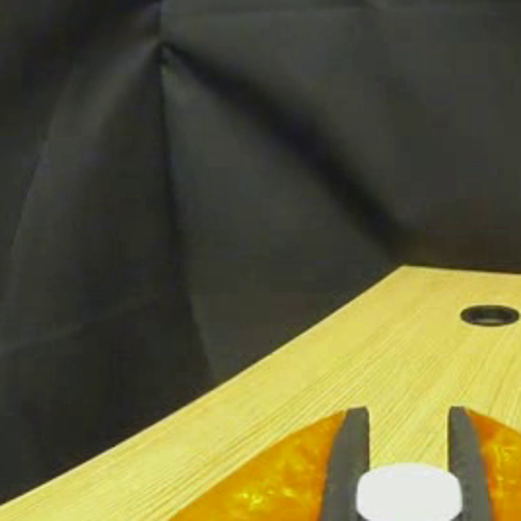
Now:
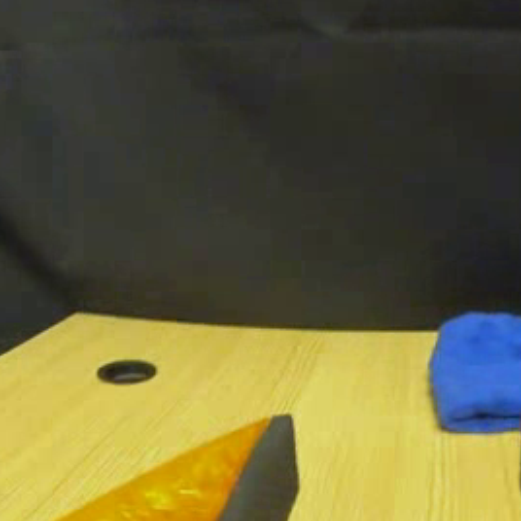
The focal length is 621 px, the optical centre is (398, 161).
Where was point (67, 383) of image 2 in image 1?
[434, 328]
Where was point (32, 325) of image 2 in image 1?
[361, 278]
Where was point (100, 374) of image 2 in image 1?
[463, 318]
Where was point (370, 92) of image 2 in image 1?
out of view
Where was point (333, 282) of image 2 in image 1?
out of view
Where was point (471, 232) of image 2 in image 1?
out of view
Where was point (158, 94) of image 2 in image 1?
out of view
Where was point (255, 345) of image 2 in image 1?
out of view
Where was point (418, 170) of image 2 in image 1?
out of view
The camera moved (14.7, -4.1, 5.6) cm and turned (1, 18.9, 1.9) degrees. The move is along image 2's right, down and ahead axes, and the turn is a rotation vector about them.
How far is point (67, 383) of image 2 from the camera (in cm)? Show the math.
Match in image 1: (434, 328)
Lens distortion: too large to triangulate
Estimated depth: about 44.4 cm
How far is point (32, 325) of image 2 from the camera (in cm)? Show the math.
Match in image 1: (361, 278)
Lens distortion: too large to triangulate
Estimated depth: about 60.6 cm
